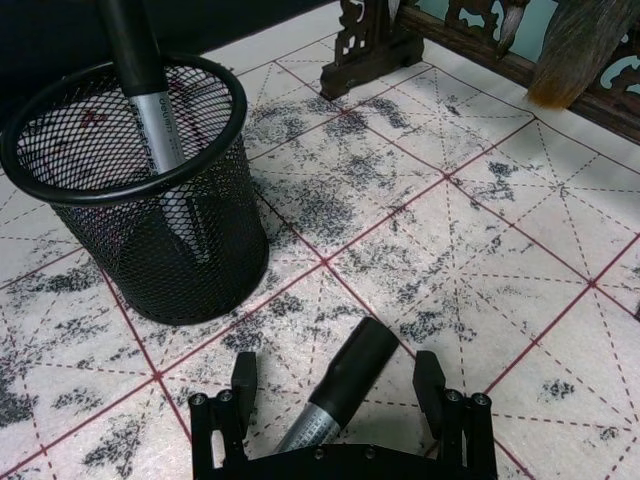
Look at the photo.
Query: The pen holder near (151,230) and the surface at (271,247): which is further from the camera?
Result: surface at (271,247)
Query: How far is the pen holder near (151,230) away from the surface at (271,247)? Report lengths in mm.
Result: 89
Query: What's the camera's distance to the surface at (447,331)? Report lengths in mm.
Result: 192
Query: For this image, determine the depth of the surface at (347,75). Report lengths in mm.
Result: 302
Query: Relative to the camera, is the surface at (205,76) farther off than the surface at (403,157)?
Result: Nope.
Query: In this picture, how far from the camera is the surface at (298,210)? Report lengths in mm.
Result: 241
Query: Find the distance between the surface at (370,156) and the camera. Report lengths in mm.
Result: 267
